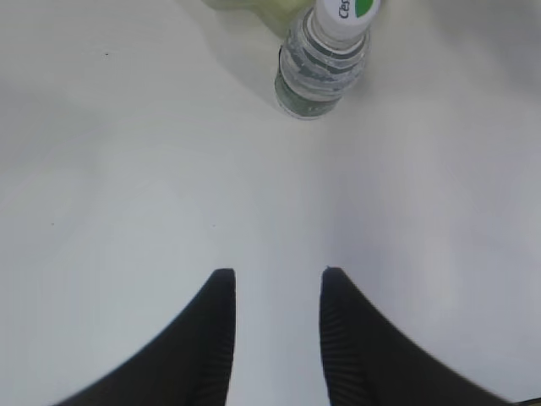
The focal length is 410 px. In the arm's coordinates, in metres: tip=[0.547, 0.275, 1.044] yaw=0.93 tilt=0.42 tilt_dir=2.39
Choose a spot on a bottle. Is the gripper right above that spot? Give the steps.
Bottle: at (321, 76)
Where the gripper would land: (260, 240)
Gap right in the image ≈ 0.037 m
Gap up in the image ≈ 0.118 m
Image right, in the arm's axes = (cos(yaw), sin(yaw)) = (cos(0.93), sin(0.93)) = (0.598, 0.802)
Image up, in the arm's axes = (-sin(yaw), cos(yaw)) = (-0.802, 0.598)
Move = gap right × image right + gap up × image up = 0.037 × (0.598, 0.802) + 0.118 × (-0.802, 0.598) = (-0.073, 0.100) m
New position = tip + move = (0.547, 0.275) + (-0.073, 0.100) = (0.474, 0.375) m
Length of the move = √((-0.073)² + 0.100²) = 0.124 m
Lined up (within 0.02 m)? 0.124 ≥ 0.02, so no
